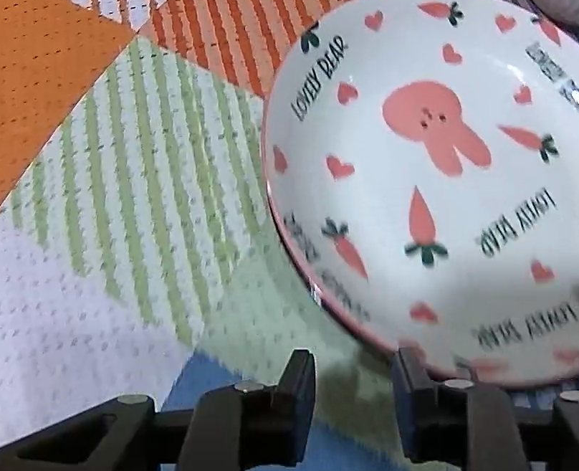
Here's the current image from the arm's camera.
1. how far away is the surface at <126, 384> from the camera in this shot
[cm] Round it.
roughly 21 cm
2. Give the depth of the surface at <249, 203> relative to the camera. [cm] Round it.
roughly 25 cm
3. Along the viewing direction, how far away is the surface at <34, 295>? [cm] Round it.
roughly 22 cm
